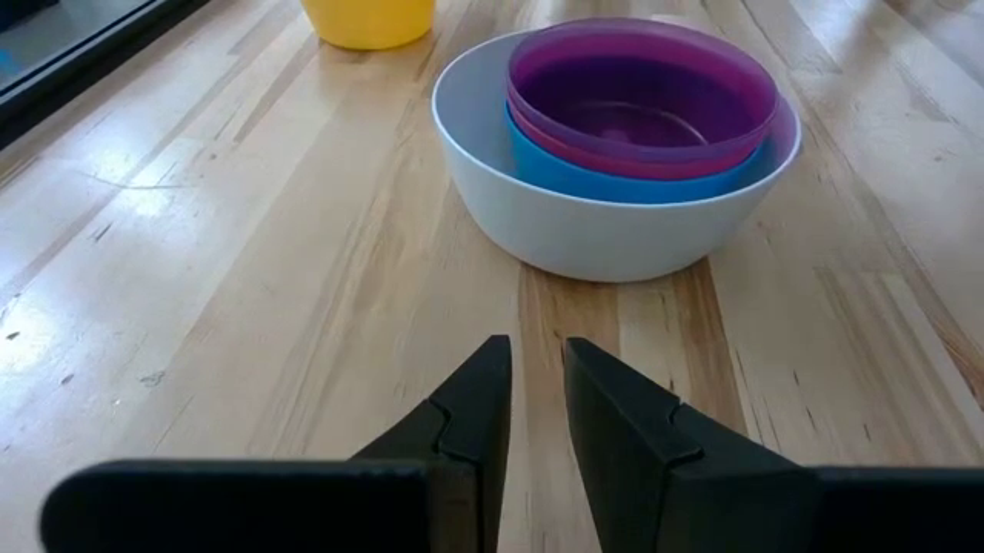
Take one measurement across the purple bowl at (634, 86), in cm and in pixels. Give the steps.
Real size ~ 12.0 cm
Edges: (510, 75), (776, 105)
Size in the image = sqrt((776 - 510)**2 + (105 - 75)**2) = 268 px
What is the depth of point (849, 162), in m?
0.289
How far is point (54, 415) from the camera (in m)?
0.184
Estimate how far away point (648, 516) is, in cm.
6.4
